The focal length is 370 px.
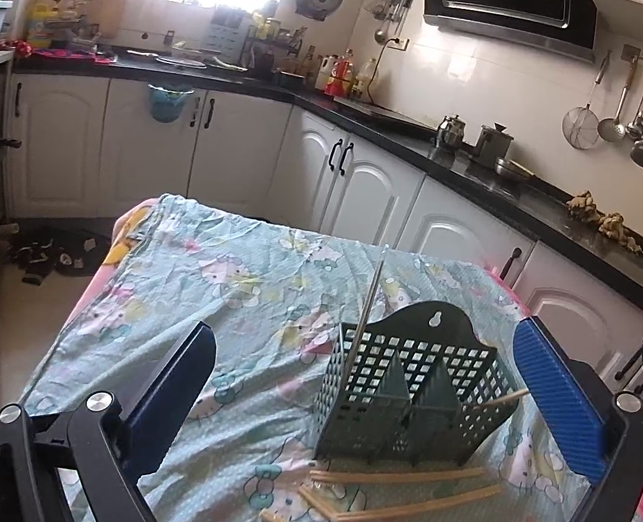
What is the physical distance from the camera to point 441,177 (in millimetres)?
949

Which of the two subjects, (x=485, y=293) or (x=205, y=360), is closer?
(x=205, y=360)

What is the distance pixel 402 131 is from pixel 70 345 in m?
1.25

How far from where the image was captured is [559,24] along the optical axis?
3.016 ft

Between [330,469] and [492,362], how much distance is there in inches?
7.87

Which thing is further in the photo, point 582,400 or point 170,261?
point 170,261

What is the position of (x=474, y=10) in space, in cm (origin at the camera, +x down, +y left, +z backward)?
(-107.5, -63.9, -121.1)

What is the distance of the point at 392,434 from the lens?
310 millimetres

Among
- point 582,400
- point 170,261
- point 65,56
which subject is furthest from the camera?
point 65,56

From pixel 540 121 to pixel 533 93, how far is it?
4.93 inches

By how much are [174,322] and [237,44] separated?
1.79 metres

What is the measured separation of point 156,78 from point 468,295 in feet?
4.18

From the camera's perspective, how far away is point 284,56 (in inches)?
69.70

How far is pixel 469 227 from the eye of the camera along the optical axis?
906 mm

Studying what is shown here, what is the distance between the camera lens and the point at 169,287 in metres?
0.47

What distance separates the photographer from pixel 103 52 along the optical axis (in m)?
1.19

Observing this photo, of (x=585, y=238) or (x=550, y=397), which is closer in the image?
(x=550, y=397)

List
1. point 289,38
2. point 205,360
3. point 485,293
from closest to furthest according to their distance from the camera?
point 205,360
point 485,293
point 289,38

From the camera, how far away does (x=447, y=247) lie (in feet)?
3.19

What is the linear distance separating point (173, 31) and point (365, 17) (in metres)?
1.15

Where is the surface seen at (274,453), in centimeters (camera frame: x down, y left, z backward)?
(18.3, 4.8, -31.3)

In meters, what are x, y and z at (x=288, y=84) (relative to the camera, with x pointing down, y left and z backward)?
(-0.879, 0.182, -1.696)

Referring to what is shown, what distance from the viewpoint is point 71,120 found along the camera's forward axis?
1.06 metres
